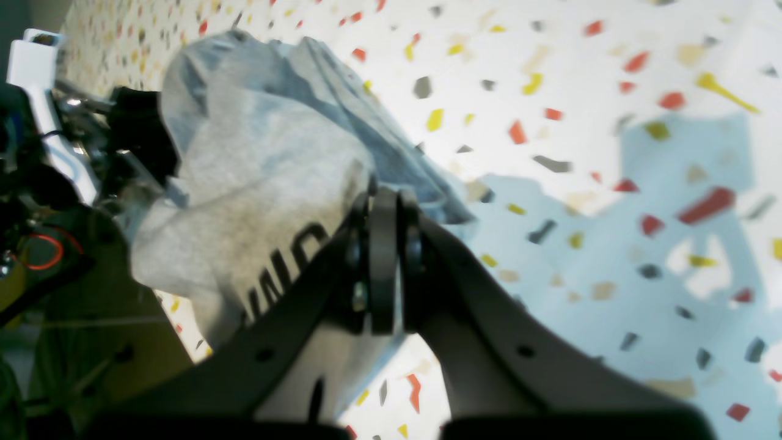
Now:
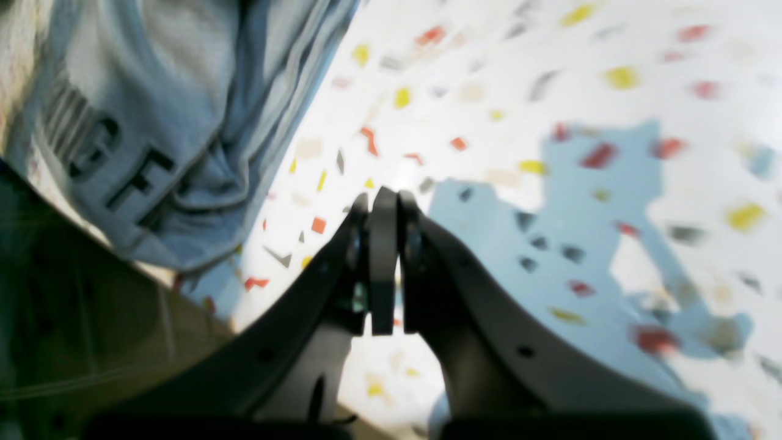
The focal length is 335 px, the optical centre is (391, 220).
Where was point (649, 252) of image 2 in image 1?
out of view
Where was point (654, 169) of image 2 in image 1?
out of view
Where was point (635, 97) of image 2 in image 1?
out of view
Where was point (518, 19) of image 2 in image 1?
hidden
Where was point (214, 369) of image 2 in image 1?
on the gripper
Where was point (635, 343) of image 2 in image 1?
out of view
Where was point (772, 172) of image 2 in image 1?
out of view
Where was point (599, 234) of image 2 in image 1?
out of view
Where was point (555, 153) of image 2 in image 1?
out of view
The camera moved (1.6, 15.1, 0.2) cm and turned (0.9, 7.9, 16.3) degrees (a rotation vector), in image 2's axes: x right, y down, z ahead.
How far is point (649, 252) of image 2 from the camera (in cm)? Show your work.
Match in image 1: out of view, so can't triangulate
Estimated depth ≈ 14.6 cm
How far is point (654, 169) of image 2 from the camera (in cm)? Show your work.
Match in image 1: out of view, so can't triangulate
Estimated depth ≈ 14.4 cm
